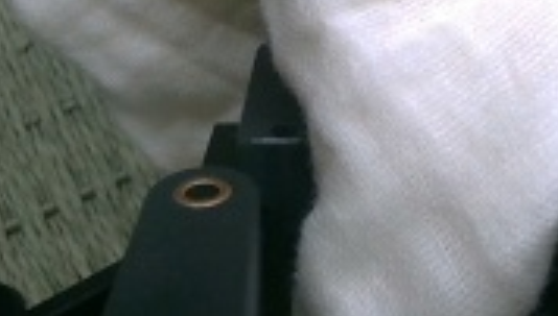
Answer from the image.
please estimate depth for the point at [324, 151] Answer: The z-distance from the camera to the point at [324, 151] is 8.1 centimetres.
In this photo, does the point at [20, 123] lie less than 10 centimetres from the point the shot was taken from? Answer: no
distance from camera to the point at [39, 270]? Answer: The depth at the point at [39, 270] is 18.4 centimetres.
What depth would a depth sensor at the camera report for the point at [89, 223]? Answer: The picture puts the point at [89, 223] at a depth of 18.9 centimetres.
